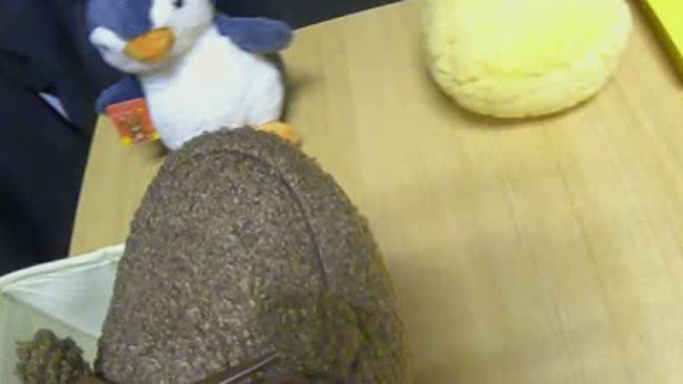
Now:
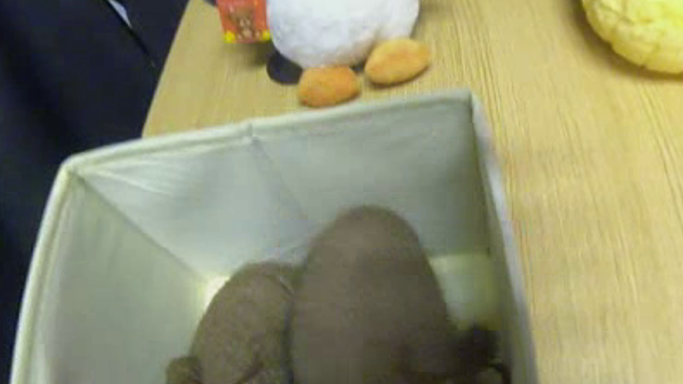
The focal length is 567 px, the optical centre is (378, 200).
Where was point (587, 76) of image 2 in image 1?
[439, 132]
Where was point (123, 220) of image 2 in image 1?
[46, 318]
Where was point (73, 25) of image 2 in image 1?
[11, 122]
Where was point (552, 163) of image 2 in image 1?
[406, 222]
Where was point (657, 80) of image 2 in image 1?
[507, 125]
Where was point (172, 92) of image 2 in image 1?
[93, 187]
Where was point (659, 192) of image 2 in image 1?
[506, 237]
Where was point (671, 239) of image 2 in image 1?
[519, 280]
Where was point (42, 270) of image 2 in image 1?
out of view
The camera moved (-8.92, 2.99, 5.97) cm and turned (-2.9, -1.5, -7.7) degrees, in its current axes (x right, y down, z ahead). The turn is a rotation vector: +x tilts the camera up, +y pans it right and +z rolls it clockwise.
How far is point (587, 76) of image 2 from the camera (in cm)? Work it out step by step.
Match in image 1: (439, 132)
Lens distortion: too large to triangulate
Depth ≈ 41.7 cm
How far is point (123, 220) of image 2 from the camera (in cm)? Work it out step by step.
Match in image 1: (46, 318)
Lens distortion: too large to triangulate
Depth ≈ 26.5 cm
